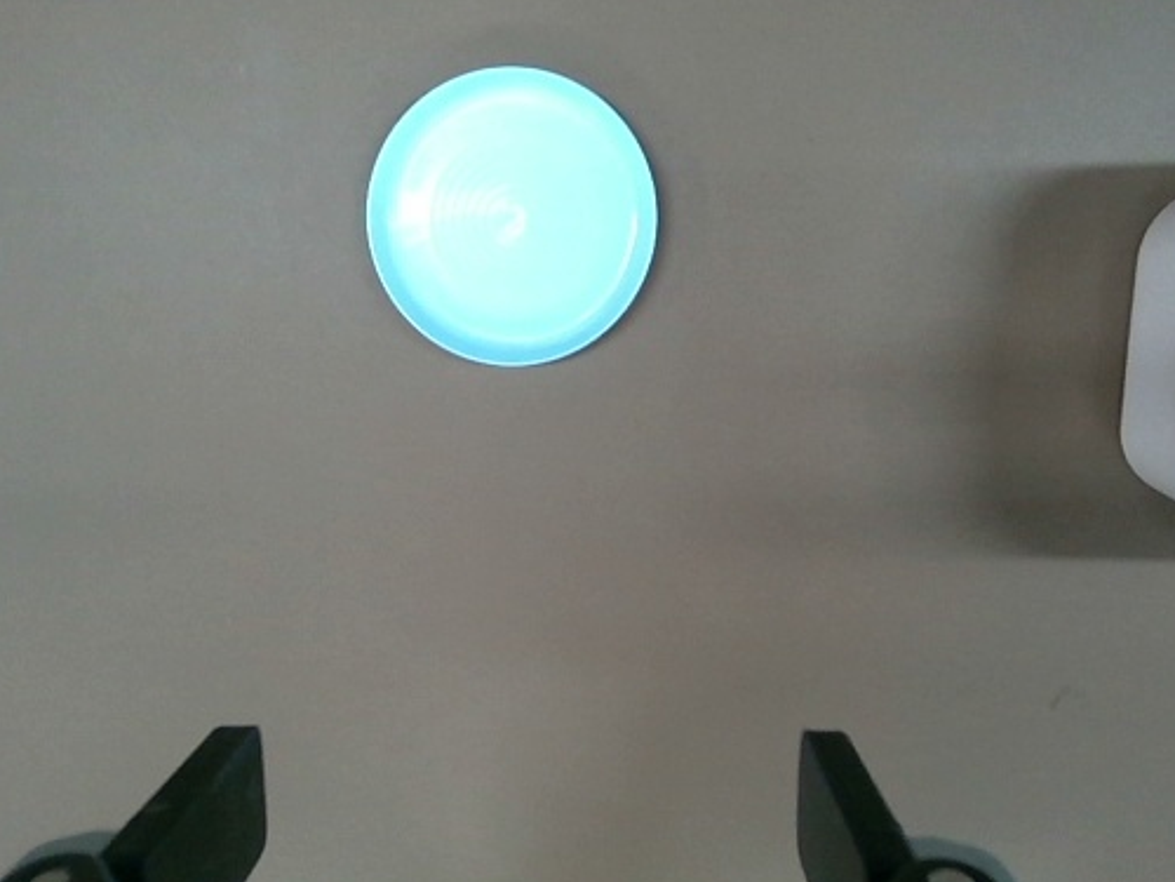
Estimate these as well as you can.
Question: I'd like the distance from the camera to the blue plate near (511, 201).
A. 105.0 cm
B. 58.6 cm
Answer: B

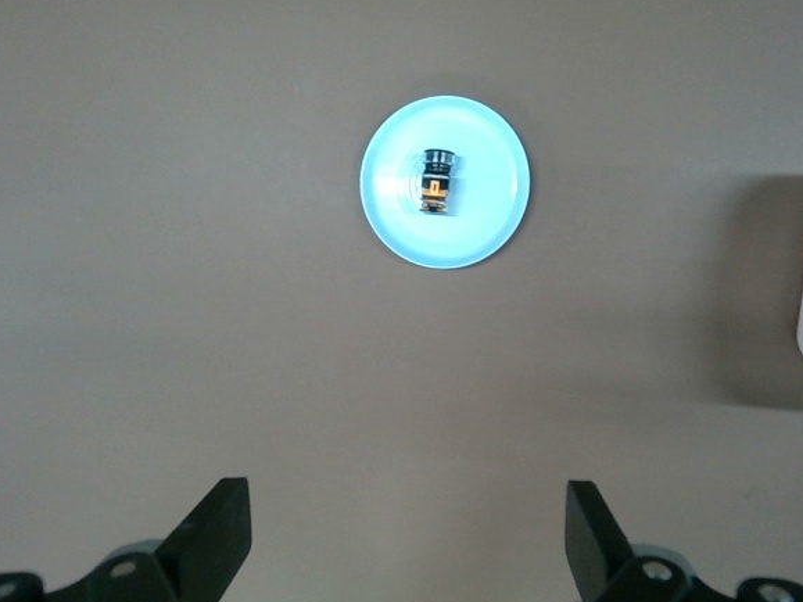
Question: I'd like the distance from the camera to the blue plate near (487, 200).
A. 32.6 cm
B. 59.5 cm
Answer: B

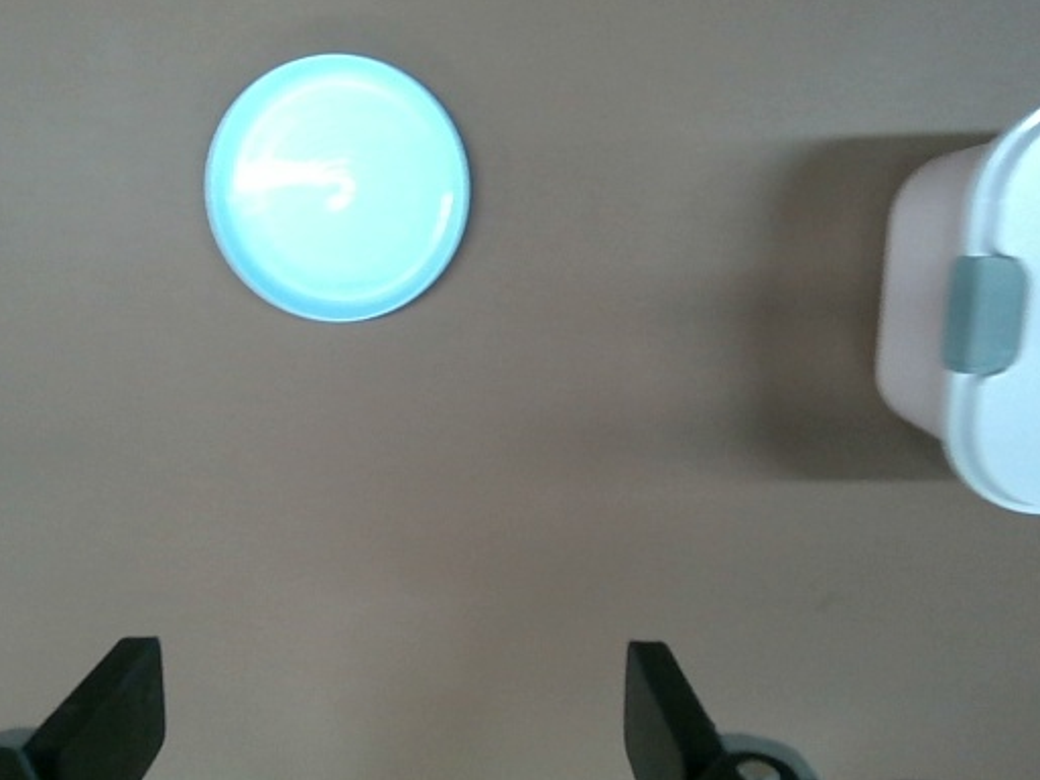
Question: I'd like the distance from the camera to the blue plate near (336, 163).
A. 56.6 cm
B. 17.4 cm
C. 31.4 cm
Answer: A

